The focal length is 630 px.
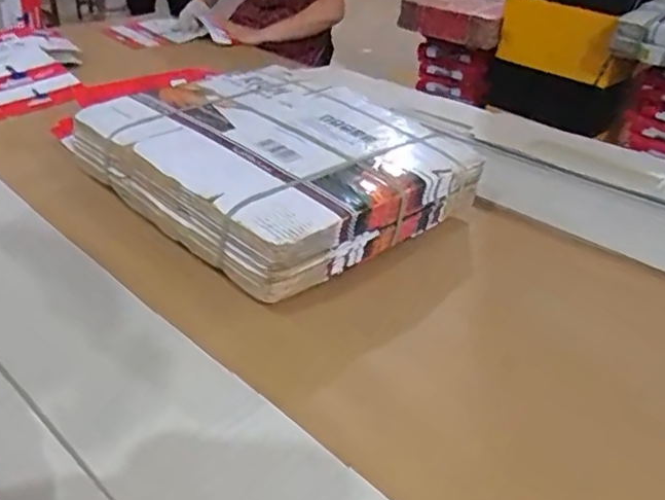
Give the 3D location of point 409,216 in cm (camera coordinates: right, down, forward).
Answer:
(11.1, -4.8, 90.5)

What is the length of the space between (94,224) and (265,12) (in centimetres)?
134.2

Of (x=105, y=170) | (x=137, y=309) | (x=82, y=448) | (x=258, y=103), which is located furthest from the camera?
(x=258, y=103)

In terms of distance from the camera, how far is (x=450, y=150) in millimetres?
985

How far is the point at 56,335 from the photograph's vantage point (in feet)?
2.374

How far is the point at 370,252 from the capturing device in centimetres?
87.6

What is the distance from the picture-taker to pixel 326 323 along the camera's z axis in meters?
0.795

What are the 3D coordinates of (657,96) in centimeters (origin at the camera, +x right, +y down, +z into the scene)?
(106.4, -50.3, 207.8)

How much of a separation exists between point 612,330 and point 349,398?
35.1 cm

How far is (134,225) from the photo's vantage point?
0.969m

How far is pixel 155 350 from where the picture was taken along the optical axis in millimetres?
707

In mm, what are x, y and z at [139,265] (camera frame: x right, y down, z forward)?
(-284, 23, 920)

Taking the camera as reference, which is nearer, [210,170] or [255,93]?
[210,170]

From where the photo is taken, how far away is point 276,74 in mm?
1226

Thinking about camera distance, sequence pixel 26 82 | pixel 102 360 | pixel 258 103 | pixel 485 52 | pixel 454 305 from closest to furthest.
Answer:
pixel 102 360
pixel 454 305
pixel 258 103
pixel 26 82
pixel 485 52

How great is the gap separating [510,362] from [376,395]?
16.8 centimetres

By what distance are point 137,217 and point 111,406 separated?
1.338ft

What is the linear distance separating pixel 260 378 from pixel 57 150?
0.676 meters

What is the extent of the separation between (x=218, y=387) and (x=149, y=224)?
376 mm

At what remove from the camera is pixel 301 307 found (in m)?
0.812

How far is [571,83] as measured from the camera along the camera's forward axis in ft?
7.632

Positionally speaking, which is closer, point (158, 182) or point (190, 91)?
point (158, 182)

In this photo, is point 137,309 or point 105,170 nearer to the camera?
point 137,309
